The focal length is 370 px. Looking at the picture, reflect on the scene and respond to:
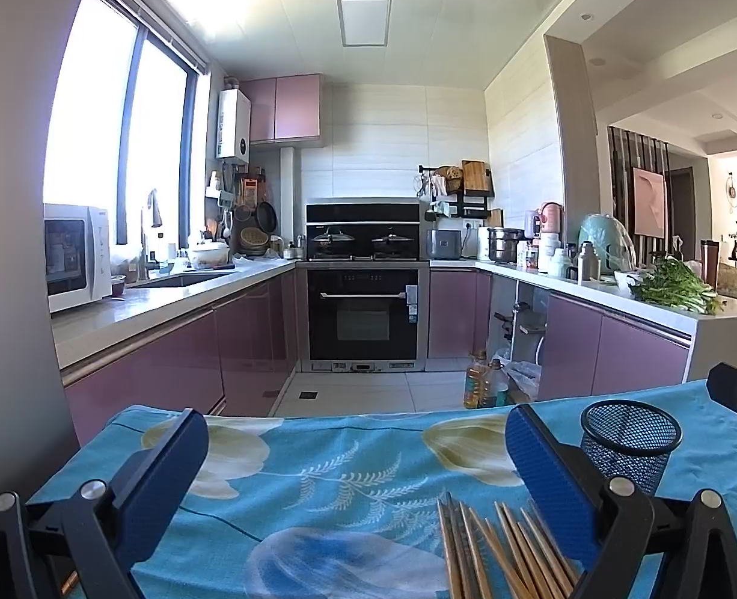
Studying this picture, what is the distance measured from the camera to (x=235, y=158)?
7.893ft

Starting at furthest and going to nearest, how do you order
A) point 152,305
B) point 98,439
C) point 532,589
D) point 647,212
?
1. point 647,212
2. point 152,305
3. point 98,439
4. point 532,589

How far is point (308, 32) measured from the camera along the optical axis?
1881 mm

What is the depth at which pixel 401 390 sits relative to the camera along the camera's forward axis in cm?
227.8

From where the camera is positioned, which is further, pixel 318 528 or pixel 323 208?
pixel 323 208

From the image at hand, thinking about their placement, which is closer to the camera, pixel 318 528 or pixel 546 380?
pixel 318 528

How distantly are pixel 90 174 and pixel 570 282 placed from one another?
2.029 metres

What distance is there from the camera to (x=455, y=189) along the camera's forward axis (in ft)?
9.490

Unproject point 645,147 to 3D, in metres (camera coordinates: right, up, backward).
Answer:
(3.006, 1.647, -2.920)

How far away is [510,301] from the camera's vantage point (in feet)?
6.433

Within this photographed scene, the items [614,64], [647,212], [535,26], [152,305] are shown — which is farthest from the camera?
[647,212]

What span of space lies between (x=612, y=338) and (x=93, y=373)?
1.313m

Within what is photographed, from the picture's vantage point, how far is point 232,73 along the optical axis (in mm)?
2355

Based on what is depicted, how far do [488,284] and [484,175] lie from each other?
3.604 ft

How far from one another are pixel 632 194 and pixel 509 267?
2.380 metres

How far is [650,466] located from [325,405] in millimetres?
2014

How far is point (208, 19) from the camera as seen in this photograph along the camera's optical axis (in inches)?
61.10

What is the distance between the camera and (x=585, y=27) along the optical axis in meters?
1.385

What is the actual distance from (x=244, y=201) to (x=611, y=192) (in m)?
3.393

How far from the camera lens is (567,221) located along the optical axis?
176.9 centimetres

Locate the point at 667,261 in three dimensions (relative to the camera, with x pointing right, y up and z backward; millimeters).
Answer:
(871, 114, -812)

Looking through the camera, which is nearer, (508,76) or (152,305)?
(152,305)

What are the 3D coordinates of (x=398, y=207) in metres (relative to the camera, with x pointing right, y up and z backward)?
(0.234, 0.720, -2.831)
